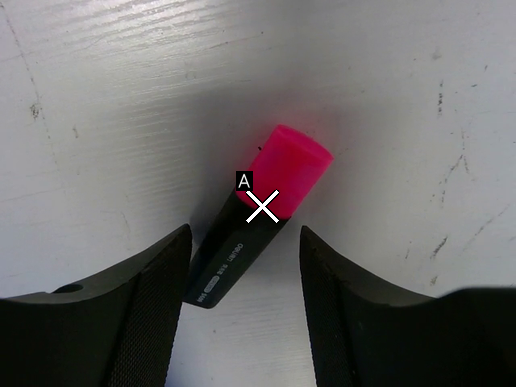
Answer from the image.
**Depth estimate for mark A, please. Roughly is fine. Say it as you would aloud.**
Thirteen centimetres

